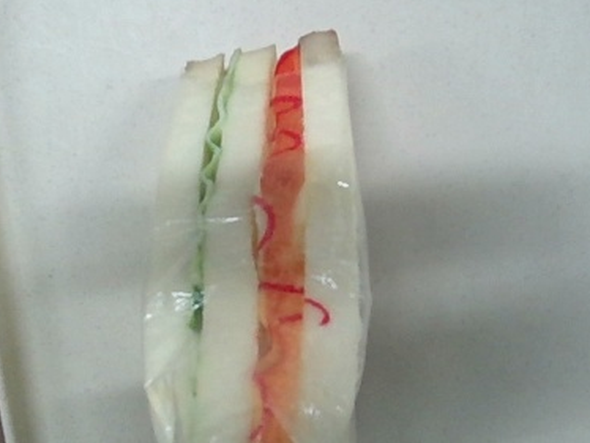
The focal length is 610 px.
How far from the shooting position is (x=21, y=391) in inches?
8.32

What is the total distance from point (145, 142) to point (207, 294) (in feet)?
0.290

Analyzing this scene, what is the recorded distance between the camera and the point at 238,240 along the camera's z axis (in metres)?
0.134

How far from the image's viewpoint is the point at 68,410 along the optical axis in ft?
0.707

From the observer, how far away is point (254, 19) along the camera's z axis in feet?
0.651

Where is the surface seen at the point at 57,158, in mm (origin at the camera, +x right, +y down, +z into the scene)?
(-77, -20, 201)

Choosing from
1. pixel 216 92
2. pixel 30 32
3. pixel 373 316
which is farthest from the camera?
pixel 373 316

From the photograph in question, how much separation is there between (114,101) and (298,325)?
11.2cm

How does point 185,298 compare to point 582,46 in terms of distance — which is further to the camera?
point 582,46

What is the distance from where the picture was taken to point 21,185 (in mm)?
202

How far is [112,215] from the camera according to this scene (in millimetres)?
206

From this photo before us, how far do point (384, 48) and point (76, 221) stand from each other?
117 mm

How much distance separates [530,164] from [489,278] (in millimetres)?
42

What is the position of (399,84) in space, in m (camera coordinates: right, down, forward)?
(0.035, -0.045, 0.205)

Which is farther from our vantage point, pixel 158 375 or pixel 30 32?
pixel 30 32

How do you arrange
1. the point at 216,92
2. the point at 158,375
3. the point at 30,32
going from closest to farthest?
the point at 158,375, the point at 216,92, the point at 30,32

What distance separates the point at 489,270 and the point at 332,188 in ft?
0.334

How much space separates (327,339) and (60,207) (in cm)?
11.9

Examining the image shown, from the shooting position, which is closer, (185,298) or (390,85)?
(185,298)

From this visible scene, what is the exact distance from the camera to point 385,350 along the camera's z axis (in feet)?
0.719

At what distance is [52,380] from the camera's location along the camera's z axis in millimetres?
213

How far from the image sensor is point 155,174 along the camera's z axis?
0.204 meters

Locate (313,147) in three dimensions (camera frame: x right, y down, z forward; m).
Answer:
(0.004, -0.017, 0.145)
